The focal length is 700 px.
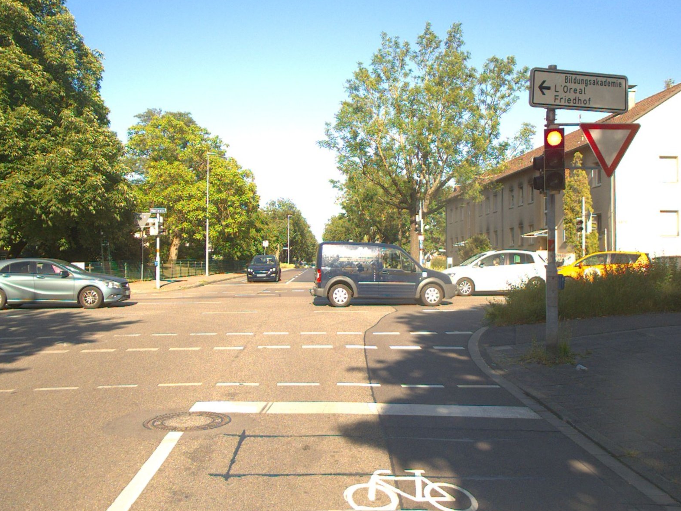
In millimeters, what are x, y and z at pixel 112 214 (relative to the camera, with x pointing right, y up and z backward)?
(-10255, 1759, -31502)

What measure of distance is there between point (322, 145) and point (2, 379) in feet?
102

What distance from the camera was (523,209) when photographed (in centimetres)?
5041

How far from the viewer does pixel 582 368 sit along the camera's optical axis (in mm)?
9060

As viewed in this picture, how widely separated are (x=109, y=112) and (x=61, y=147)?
12.1m

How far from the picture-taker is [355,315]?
661 inches

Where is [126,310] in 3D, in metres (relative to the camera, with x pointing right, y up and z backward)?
(-5.98, -1.47, -19.62)

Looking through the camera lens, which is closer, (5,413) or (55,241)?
(5,413)

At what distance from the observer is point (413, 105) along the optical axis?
3421 centimetres

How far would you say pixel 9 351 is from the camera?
11.7 metres

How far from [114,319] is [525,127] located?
2711 cm

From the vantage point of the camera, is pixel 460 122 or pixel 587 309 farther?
pixel 460 122

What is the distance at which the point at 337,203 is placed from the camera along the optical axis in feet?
242

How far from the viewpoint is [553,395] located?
753 cm

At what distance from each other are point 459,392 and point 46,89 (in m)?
30.3

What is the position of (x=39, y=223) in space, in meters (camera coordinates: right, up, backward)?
(-13.38, 1.36, -31.18)

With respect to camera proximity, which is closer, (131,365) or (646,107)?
(131,365)

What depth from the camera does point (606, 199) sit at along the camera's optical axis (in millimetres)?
37988

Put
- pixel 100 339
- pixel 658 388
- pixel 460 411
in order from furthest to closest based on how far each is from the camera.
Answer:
pixel 100 339
pixel 658 388
pixel 460 411

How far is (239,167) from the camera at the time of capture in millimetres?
60895

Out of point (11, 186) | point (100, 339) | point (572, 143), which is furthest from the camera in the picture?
point (572, 143)

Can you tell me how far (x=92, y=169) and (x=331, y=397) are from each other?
2533 centimetres

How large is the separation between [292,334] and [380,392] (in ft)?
18.2
